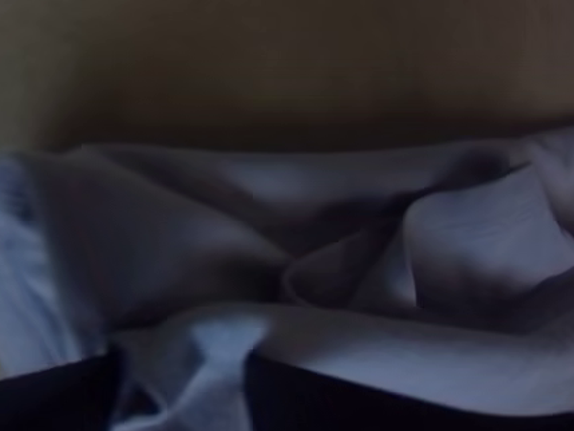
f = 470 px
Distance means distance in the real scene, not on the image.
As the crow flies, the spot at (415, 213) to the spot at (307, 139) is 2 in.
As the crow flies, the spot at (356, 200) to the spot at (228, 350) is 2 in.
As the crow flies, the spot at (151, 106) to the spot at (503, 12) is 7 in.
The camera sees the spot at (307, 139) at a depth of 6 in.
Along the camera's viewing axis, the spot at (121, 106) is 5 in out.
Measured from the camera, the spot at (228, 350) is 4 in away.
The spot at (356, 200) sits 5 in from the camera.
